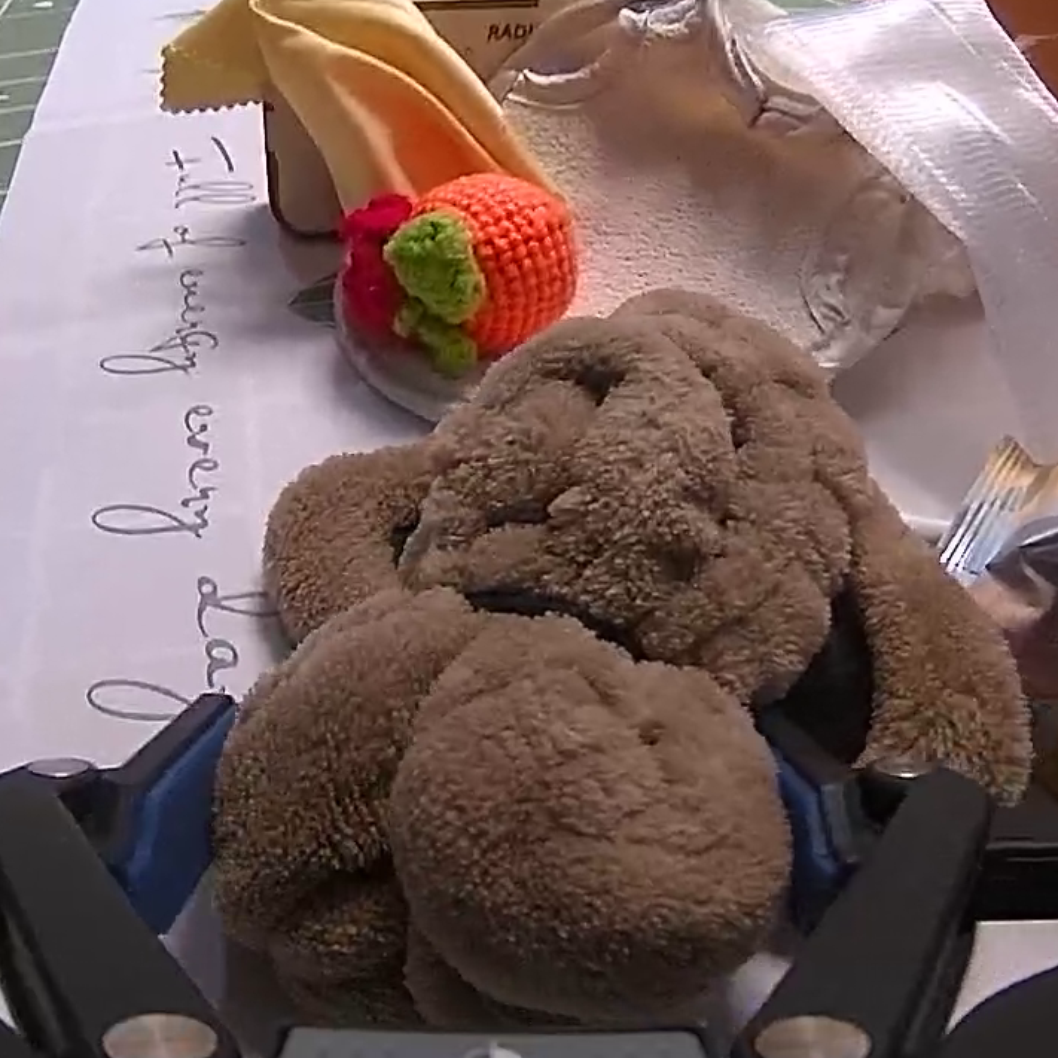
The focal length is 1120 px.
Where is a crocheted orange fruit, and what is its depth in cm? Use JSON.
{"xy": [456, 271], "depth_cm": 23.7}
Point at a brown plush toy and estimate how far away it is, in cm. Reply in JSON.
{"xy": [497, 796], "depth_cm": 10.9}
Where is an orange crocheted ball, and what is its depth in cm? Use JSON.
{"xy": [523, 231], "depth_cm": 24.6}
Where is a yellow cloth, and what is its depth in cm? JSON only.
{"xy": [323, 36], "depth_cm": 26.1}
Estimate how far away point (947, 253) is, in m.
0.249
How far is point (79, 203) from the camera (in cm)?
35.3
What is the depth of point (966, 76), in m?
0.257
